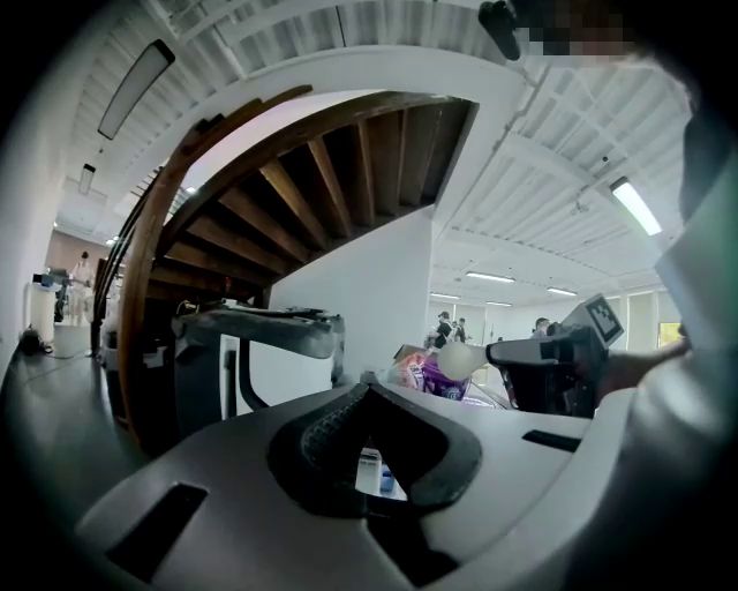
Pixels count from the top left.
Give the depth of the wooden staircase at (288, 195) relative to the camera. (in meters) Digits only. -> 0.97
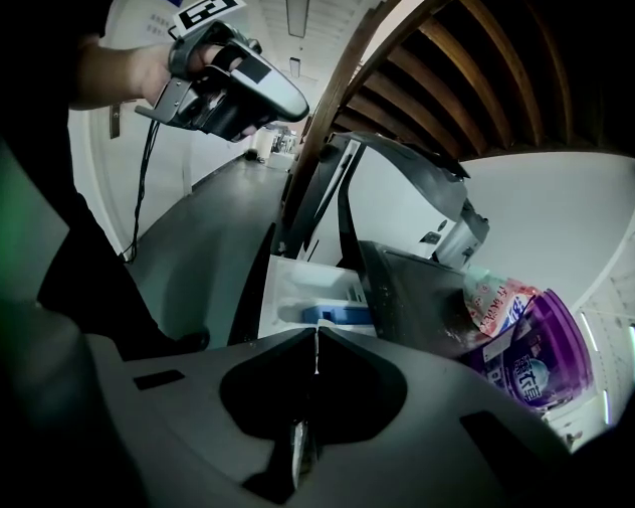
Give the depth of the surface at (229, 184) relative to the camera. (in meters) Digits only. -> 1.91
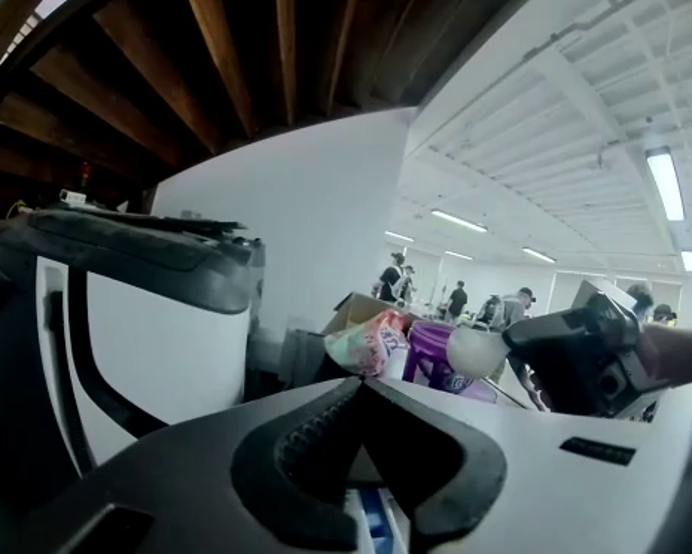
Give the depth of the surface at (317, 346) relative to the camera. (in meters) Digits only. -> 0.65
